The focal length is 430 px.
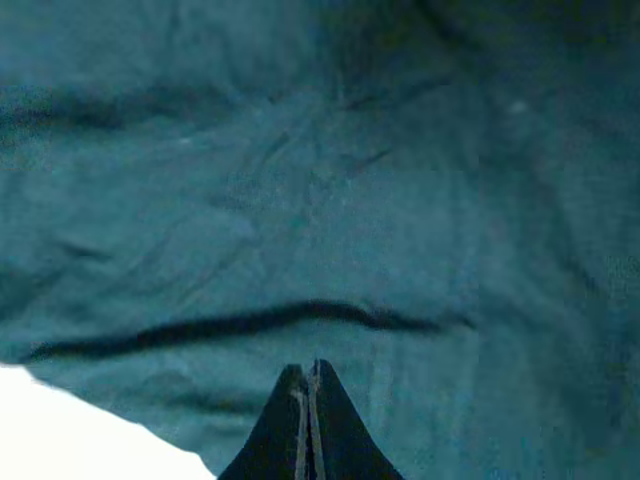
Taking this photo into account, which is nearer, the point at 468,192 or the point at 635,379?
the point at 468,192

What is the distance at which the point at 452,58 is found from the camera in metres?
0.175

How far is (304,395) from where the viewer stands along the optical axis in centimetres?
7.8

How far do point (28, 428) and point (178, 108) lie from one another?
0.188 metres

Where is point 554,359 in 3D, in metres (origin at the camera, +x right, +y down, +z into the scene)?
(0.116, 0.059, 0.218)

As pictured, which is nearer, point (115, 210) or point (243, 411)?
point (115, 210)

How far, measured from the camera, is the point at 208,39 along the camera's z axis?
0.170 meters

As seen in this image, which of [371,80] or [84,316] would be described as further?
[84,316]

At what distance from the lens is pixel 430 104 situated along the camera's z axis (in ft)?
0.592

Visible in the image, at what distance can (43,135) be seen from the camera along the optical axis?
178 millimetres

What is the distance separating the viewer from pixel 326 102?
179 mm

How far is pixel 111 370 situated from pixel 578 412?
240 millimetres

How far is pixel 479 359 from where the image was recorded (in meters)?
0.217

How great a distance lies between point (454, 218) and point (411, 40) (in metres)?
0.077

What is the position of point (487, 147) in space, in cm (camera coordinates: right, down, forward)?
(7.1, -4.0, 18.6)

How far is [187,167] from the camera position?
0.184m

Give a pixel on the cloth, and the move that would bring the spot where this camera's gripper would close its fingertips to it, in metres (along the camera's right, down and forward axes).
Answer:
[322, 200], offset (0.004, -0.052, 0.096)
